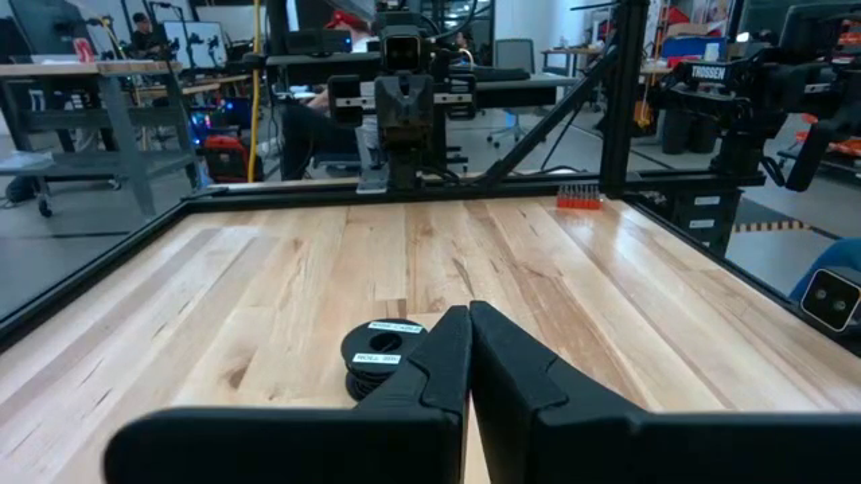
In the end effector's own frame, reaching the spool at (378, 344) takes a move of 56 millimeters left, 142 millimeters down and 211 millimeters forward.
